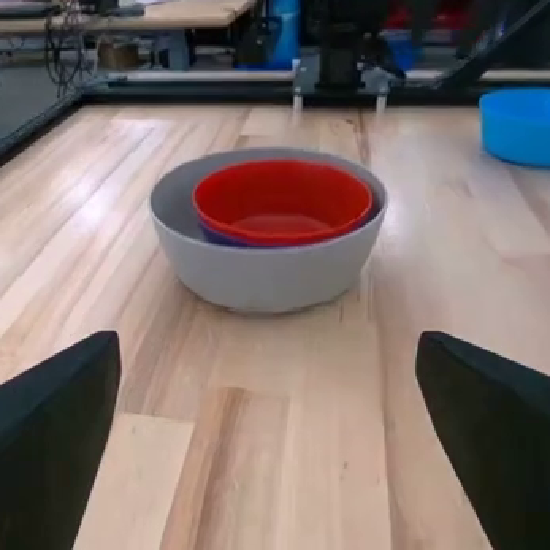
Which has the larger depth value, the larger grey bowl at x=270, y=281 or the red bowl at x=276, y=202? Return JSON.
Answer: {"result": "red bowl"}
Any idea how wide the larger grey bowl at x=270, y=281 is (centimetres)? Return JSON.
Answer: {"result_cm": 13.1}
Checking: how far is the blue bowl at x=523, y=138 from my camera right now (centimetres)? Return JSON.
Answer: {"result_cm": 49.5}
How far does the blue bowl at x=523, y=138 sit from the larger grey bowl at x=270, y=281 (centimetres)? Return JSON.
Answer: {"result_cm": 35.4}
